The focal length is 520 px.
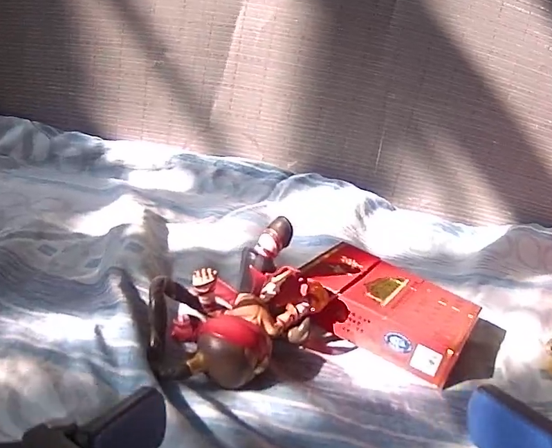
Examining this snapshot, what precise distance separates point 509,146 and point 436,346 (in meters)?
0.26

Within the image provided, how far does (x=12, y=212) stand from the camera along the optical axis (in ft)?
1.02

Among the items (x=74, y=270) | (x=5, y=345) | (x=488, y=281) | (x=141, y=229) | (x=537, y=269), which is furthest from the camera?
(x=537, y=269)

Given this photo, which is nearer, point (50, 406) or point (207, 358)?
point (50, 406)

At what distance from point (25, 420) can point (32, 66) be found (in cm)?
35.0

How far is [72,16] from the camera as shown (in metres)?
0.39

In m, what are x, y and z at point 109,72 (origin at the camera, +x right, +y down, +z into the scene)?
(-0.142, -0.129, 0.409)

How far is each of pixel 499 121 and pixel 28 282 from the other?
366mm

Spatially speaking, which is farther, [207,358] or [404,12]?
[404,12]

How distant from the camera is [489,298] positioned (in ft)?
1.02

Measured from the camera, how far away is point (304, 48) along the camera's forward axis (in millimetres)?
391

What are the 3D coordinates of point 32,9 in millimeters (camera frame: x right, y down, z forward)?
(-213, -189, 385)

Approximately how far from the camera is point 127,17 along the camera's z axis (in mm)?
388

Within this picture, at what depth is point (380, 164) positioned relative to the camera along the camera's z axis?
0.42m

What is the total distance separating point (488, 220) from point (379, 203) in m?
0.11

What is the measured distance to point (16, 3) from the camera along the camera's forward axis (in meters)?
0.38

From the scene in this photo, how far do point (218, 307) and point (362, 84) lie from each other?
9.85 inches

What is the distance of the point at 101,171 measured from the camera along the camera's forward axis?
0.39 m

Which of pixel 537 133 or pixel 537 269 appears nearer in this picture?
pixel 537 269

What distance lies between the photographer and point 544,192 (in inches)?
16.45

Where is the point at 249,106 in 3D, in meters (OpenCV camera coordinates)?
(-0.023, -0.096, 0.416)

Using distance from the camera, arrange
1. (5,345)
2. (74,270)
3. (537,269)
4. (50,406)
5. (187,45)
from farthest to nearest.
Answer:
(187,45), (537,269), (74,270), (5,345), (50,406)

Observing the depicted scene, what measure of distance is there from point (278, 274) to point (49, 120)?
1.025 ft
